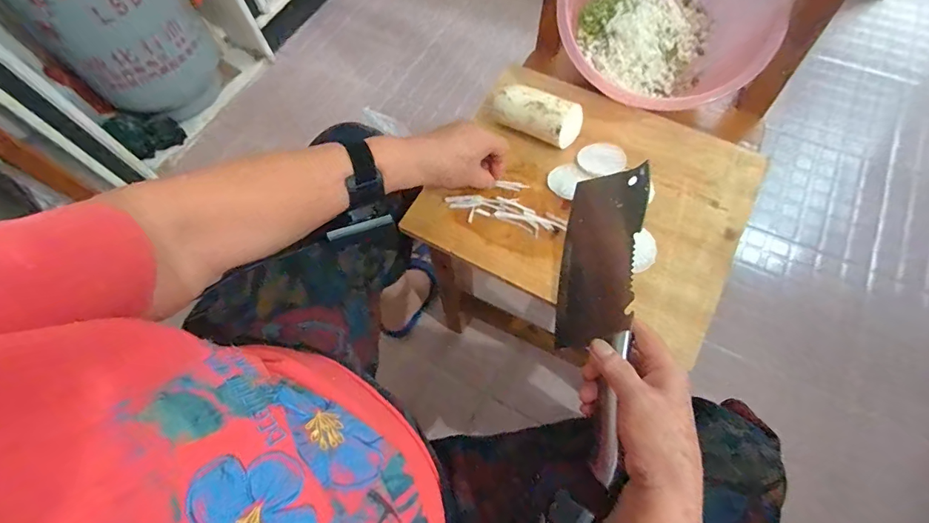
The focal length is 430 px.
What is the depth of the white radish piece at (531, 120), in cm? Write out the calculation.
Opposite edges: (494, 95), (580, 131)
Physical span ≈ 11.7 cm
Apparent span = √((580 − 494)² + (131 − 95)²) = 93 px
Distance from the camera = focal length × physical span / apparent span = 430 × 11.7 / 93 = 54.1 cm
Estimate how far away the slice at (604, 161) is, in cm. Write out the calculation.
Opposite edges: (576, 163), (626, 154)
Physical span ≈ 6.4 cm
Apparent span = √((626 − 576)² + (163 − 154)²) = 51 px
Distance from the camera = focal length × physical span / apparent span = 430 × 6.4 / 51 = 54.0 cm
